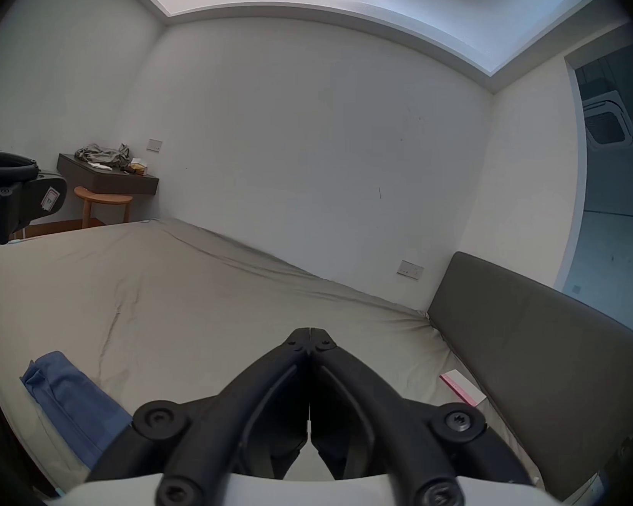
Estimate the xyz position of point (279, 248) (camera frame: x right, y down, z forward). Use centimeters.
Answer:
(-24.4, -2.6, 142.2)

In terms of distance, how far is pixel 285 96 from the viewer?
120.9cm

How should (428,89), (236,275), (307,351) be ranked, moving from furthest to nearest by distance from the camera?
1. (428,89)
2. (236,275)
3. (307,351)

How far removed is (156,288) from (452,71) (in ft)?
7.440

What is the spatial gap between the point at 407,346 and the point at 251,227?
116.2 cm

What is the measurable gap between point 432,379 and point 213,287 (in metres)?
0.946

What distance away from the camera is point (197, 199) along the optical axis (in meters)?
1.392

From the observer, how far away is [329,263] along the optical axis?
141.9cm

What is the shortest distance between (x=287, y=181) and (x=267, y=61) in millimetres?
971

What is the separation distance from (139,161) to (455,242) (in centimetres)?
241.9

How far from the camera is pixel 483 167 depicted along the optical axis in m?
1.196

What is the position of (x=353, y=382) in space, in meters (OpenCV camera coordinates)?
(0.013, 0.045, 0.067)

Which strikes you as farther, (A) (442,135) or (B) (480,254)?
(A) (442,135)

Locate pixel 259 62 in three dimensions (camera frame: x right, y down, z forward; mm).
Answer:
(-421, -1402, 1150)

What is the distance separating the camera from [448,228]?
1315mm

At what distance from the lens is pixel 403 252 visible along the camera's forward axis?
137.0 centimetres

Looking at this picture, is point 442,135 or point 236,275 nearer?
point 236,275

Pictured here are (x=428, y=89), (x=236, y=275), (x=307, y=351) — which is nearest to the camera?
(x=307, y=351)

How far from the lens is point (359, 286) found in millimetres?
1435

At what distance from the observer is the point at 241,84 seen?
1199mm

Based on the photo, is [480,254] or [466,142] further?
[466,142]

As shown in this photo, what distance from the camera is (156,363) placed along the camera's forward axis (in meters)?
0.381

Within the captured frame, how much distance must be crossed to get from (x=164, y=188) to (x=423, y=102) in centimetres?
204.6
